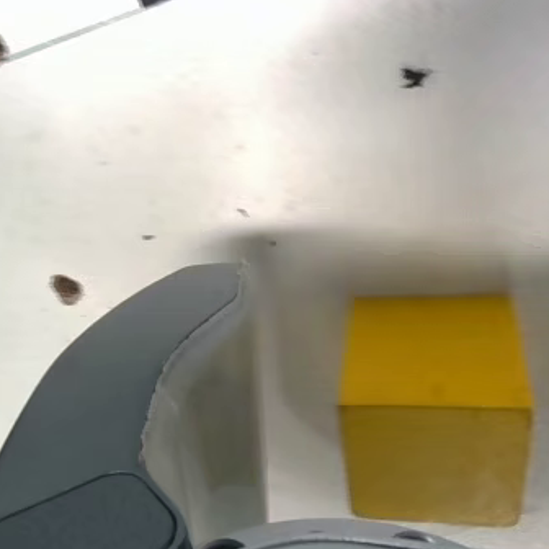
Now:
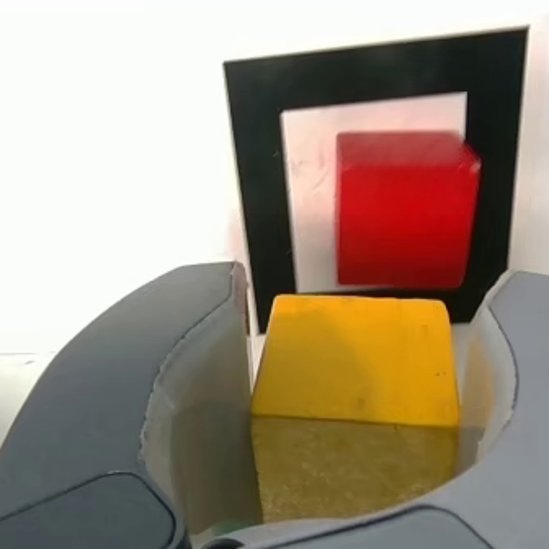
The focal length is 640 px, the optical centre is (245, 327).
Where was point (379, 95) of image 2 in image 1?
out of view
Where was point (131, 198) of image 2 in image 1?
out of view
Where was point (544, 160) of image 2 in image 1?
out of view
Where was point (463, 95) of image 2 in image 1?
out of view
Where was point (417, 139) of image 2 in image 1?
out of view
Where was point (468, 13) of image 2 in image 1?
out of view
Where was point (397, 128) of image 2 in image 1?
out of view
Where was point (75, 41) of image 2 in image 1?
out of view
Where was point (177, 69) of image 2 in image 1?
out of view
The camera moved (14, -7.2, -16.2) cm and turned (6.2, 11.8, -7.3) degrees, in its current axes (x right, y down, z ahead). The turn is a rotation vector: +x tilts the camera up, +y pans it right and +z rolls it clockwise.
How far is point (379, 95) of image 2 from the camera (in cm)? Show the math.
Same point in image 1: out of view, so can't triangulate
Depth by eye ≈ 21.3 cm
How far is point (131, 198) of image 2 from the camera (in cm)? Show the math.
Same point in image 1: out of view, so can't triangulate
Depth by eye ≈ 24.1 cm
